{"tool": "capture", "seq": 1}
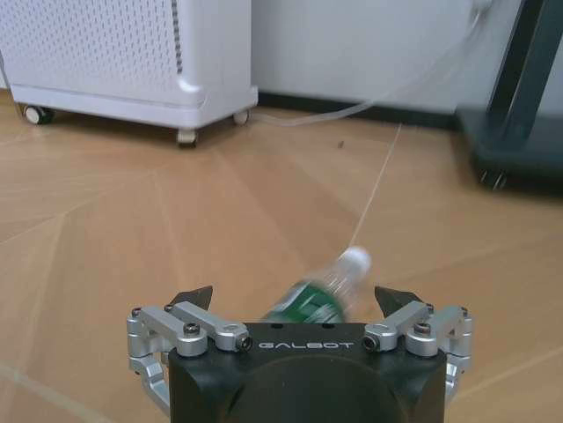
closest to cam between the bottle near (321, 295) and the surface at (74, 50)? The nearer to the camera, of the bottle near (321, 295) and the surface at (74, 50), is the bottle near (321, 295).
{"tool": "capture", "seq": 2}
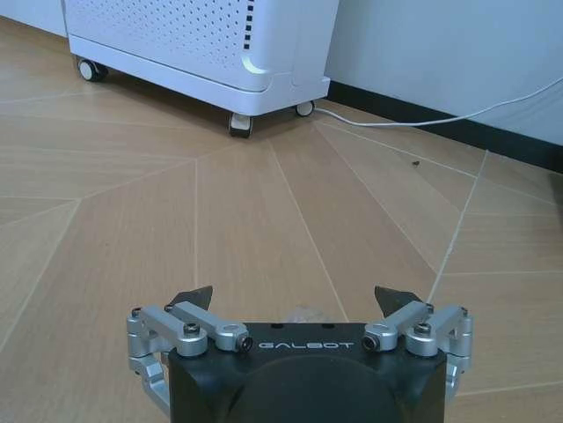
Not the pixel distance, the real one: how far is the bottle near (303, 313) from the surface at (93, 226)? The estimated distance from the surface at (93, 226) to the bottle near (303, 313) is 25.4 centimeters.
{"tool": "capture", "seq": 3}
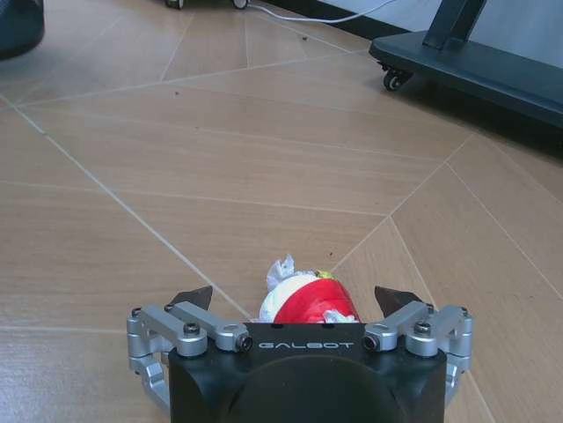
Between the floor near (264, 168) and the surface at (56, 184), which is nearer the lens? Measured from the camera, the closer of the surface at (56, 184) and the floor near (264, 168) is the surface at (56, 184).
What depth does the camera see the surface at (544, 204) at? The camera sees the surface at (544, 204) at a depth of 45.8 centimeters.
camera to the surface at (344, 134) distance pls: The estimated depth of the surface at (344, 134) from the camera is 50.8 centimeters.
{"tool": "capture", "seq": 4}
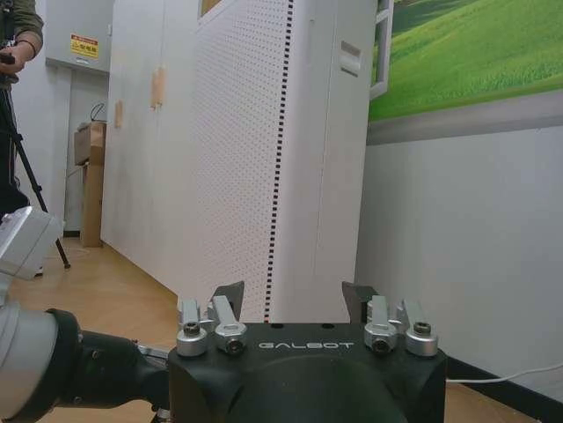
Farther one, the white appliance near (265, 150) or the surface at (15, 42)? In this photo, of the white appliance near (265, 150) and the surface at (15, 42), the more distant one is the surface at (15, 42).
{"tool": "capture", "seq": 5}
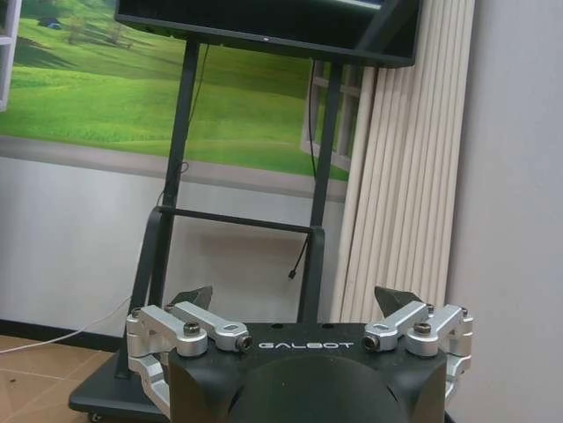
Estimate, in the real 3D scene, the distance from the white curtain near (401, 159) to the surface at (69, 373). Taking depth into account, the white curtain near (401, 159) and the surface at (69, 373) are 133.0 centimeters apart.
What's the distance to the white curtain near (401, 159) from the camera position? From the lens, the white curtain near (401, 159) is about 119.2 centimeters away.
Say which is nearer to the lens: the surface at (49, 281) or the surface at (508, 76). For the surface at (49, 281) versus the surface at (508, 76), closer to the camera is the surface at (508, 76).
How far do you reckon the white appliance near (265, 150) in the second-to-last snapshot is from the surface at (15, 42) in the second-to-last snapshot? The distance of the white appliance near (265, 150) in the second-to-last snapshot from the surface at (15, 42) in the second-to-last snapshot is about 147.1 centimeters.
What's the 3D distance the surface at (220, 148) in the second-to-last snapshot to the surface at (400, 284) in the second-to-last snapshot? The surface at (400, 284) in the second-to-last snapshot lies at a distance from the surface at (220, 148) in the second-to-last snapshot of about 71.1 centimeters.
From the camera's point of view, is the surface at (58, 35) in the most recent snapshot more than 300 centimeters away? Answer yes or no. No.
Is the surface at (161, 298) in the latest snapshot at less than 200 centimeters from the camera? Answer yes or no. Yes.
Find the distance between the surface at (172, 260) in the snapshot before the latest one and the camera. In camera coordinates, the surface at (172, 260) in the snapshot before the latest one has a depth of 135.5 centimeters.
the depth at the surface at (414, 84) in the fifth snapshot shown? The distance between the camera and the surface at (414, 84) in the fifth snapshot shown comes out to 119.3 centimeters.
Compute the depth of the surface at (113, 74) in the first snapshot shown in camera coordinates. The distance from the camera to the surface at (113, 74) in the first snapshot shown is 73.2 centimeters.
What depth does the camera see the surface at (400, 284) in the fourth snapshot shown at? The surface at (400, 284) in the fourth snapshot shown sits 111.7 centimeters from the camera.
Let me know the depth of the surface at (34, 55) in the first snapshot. Along the camera's viewing axis, the surface at (34, 55) in the first snapshot is 79.3 centimeters out.
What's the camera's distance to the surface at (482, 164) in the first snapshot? The surface at (482, 164) in the first snapshot sits 59.1 centimeters from the camera.
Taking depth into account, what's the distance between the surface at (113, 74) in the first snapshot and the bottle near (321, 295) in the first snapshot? A string stretched from the surface at (113, 74) in the first snapshot to the bottle near (321, 295) in the first snapshot would measure 69.5 centimeters.
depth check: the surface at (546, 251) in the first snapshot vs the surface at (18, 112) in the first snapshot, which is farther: Of the surface at (546, 251) in the first snapshot and the surface at (18, 112) in the first snapshot, the more distant from the viewpoint is the surface at (18, 112) in the first snapshot.
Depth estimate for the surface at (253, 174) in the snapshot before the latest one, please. In camera coordinates, the surface at (253, 174) in the snapshot before the latest one has a depth of 85.9 centimeters.
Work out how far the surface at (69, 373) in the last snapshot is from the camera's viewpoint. The photo places the surface at (69, 373) in the last snapshot at a depth of 113.2 centimeters.
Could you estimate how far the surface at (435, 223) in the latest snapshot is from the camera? The range from the camera to the surface at (435, 223) in the latest snapshot is 118.7 centimeters.
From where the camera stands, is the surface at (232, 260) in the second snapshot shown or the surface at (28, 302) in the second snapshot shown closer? In the comparison between the surface at (232, 260) in the second snapshot shown and the surface at (28, 302) in the second snapshot shown, the closer to the camera is the surface at (28, 302) in the second snapshot shown.
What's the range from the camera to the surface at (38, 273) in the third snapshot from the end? In camera coordinates, the surface at (38, 273) in the third snapshot from the end has a depth of 23.8 centimeters.
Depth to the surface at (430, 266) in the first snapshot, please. From where the picture was taken, the surface at (430, 266) in the first snapshot is about 42.6 centimeters away.
